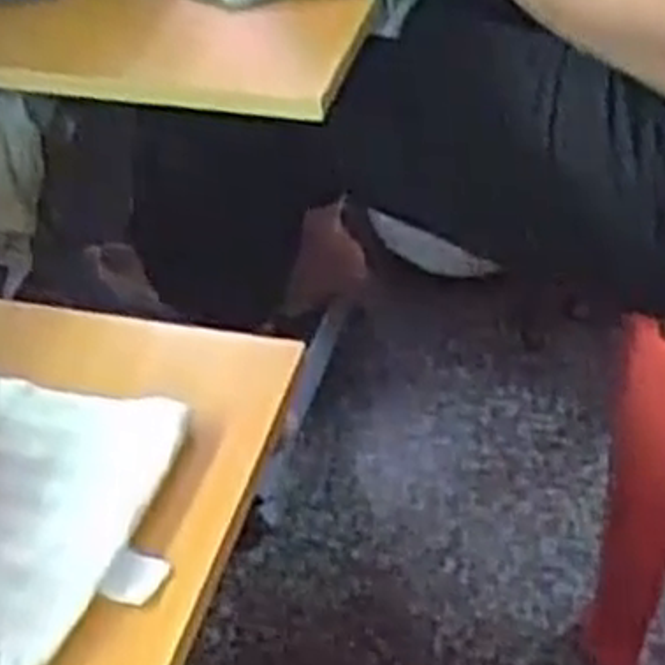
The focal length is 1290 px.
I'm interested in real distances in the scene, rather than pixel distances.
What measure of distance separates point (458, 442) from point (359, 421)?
0.309 feet

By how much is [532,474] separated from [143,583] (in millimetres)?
744

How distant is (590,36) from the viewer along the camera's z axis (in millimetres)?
631

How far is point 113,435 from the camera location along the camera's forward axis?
52.6 cm

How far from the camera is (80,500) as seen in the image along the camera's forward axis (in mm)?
505

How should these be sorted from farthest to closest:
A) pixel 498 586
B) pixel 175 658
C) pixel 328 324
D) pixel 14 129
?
1. pixel 328 324
2. pixel 498 586
3. pixel 14 129
4. pixel 175 658

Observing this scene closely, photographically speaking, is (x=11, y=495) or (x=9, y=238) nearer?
(x=11, y=495)

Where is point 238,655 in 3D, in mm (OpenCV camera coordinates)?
(-74, 253, 1026)

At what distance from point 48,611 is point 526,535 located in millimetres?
723

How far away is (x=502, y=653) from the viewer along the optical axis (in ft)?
3.43

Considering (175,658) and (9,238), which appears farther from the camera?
(9,238)

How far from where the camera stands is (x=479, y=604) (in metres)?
1.08

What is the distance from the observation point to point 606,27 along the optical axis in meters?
0.62

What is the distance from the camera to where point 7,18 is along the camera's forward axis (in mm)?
774

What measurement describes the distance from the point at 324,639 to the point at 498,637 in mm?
141

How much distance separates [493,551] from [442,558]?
4.4 centimetres

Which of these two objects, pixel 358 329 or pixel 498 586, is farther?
pixel 358 329

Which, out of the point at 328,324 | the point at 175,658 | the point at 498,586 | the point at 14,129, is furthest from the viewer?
the point at 328,324

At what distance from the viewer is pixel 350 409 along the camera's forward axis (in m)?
1.22

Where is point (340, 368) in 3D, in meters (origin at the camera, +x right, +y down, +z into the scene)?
(0.008, 0.034, 1.232)

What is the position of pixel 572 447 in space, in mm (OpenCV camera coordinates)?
(221, 105, 1189)

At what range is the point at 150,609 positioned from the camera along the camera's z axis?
0.47 metres

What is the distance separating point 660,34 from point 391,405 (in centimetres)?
66.1
